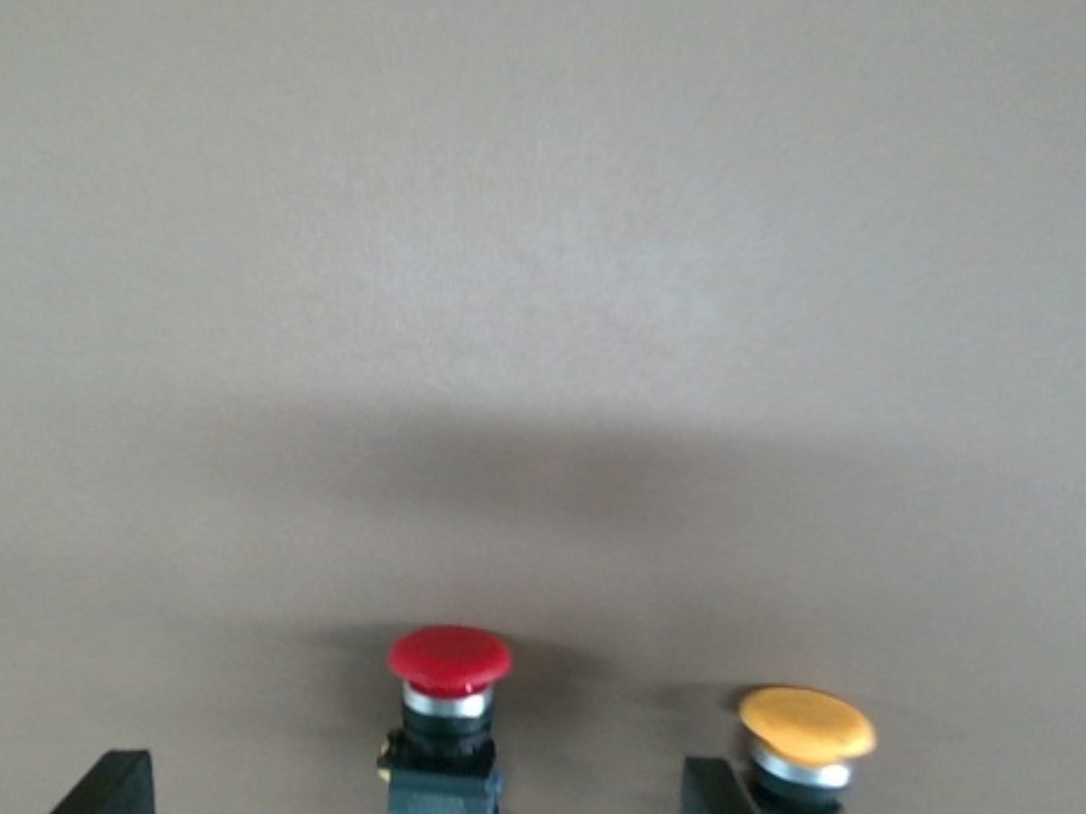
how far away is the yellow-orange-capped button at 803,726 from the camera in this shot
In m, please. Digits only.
0.275
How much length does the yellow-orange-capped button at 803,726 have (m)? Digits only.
0.038
